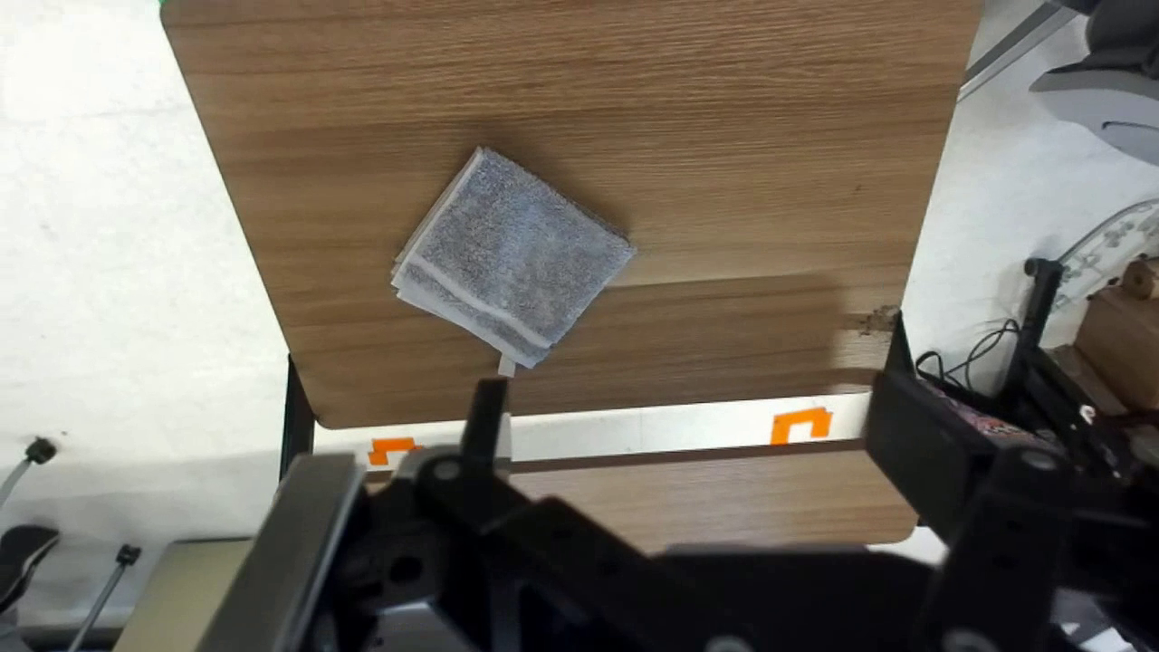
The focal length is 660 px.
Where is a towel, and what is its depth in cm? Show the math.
Location: (516, 258)
Endpoints: (432, 208), (578, 317)
Span in the image = √((578 − 432)² + (317 − 208)²) = 182 px
Real span ≈ 16.2 cm
Distance from the camera = focal length × real span / span in the image = 660 × 16.2 / 182 = 58.7 cm
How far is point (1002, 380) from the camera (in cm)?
158.8
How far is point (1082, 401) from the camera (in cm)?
140.6
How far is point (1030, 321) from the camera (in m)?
1.448
